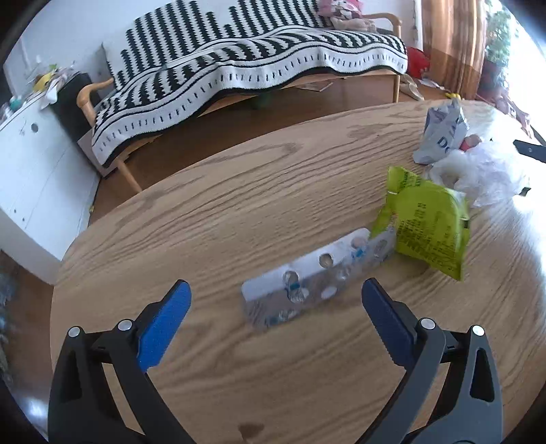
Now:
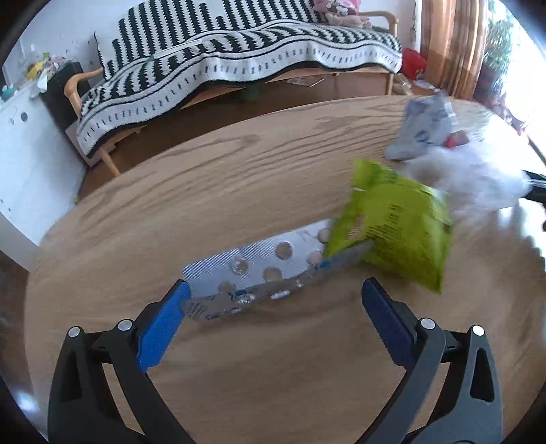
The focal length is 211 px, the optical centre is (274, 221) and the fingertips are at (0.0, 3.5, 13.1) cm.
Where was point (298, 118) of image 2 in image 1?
[330, 127]
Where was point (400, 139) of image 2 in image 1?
[423, 144]
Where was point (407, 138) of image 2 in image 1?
[429, 144]
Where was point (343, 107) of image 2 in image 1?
[368, 115]
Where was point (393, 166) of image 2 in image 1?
[419, 170]
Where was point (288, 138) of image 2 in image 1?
[328, 147]
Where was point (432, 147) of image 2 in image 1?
[450, 151]
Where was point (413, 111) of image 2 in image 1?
[433, 119]
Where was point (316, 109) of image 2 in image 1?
[344, 118]
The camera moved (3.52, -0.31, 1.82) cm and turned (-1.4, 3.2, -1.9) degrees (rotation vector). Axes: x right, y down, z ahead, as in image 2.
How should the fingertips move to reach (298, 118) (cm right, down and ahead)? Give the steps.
Match in image 1: (330, 127)
Lens distortion: too large to triangulate
Depth by eye ~ 22.9 cm
Right of the camera ~ 3.0 cm
Down from the camera ~ -12.3 cm
From the fingertips = (right, down, depth) - fingertips = (3.0, -12.3, 22.9) - (0.0, 3.5, 13.1) = (3.0, -15.8, 9.8) cm
Is that point where the fingertips would close? no
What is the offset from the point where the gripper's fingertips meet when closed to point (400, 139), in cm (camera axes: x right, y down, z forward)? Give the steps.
Match in image 1: (423, 144)
Lens distortion: too large to triangulate
Depth by eye ~ 16.7 cm
Right of the camera ~ 12.4 cm
Down from the camera ~ -8.0 cm
From the fingertips = (right, down, depth) - fingertips = (12.4, -8.0, 16.7) - (0.0, 3.5, 13.1) = (12.4, -11.5, 3.6) cm
Is that point where the fingertips would close? no
